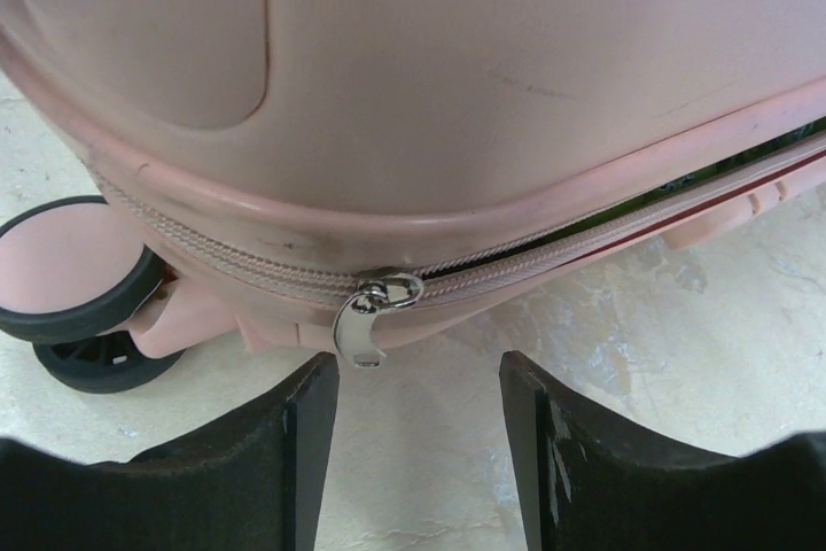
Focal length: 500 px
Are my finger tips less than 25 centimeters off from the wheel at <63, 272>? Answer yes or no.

yes

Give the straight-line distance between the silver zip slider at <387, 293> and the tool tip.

around 4.8 centimeters

